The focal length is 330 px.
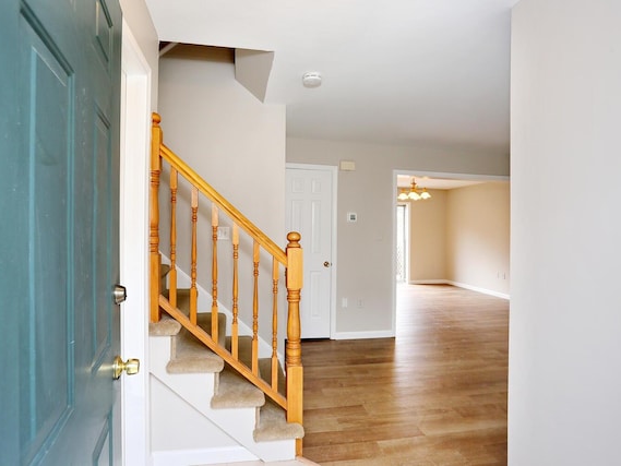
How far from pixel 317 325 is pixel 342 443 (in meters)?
2.03

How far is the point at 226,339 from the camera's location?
2.46 m

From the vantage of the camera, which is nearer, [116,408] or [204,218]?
[116,408]

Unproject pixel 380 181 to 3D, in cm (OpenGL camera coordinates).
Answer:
(90, 66, -431)

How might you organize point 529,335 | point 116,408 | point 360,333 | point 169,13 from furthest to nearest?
point 360,333 > point 169,13 > point 529,335 > point 116,408

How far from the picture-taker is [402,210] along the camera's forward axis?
8909 millimetres

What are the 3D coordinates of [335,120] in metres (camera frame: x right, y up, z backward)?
(0.25, 1.14, -3.37)

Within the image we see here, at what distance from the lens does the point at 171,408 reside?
1863 millimetres

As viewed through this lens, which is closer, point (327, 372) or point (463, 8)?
point (463, 8)

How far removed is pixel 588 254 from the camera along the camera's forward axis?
1166 mm

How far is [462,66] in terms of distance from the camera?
224 cm

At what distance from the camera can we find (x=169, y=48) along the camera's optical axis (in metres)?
2.43

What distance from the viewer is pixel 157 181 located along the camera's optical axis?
187 centimetres

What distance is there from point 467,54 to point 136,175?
2066 mm

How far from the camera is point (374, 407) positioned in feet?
8.32

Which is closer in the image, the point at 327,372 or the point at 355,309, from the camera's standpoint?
the point at 327,372

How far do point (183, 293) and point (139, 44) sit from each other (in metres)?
1.71

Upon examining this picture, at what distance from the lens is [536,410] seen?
54.0 inches

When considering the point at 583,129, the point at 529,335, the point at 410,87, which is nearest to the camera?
the point at 583,129

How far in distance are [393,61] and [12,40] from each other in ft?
7.11

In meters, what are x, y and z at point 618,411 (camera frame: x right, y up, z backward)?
(0.97, -0.57, -1.07)

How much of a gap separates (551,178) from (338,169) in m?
2.97

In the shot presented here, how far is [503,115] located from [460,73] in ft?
3.80
